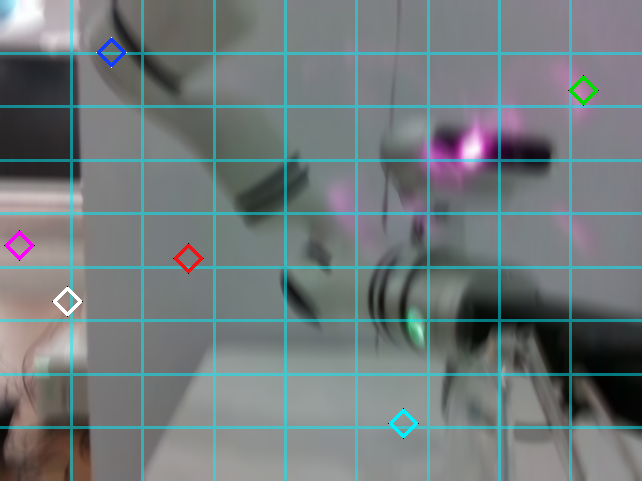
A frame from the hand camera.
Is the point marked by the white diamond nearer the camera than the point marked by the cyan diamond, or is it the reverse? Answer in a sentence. The point marked by the cyan diamond is closest.
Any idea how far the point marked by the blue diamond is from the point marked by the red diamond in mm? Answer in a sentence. The distance is about 372mm.
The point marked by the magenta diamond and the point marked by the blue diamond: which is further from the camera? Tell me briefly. The point marked by the magenta diamond, by depth.
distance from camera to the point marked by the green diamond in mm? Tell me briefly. 723mm or so.
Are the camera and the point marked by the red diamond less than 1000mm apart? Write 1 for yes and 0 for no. 1
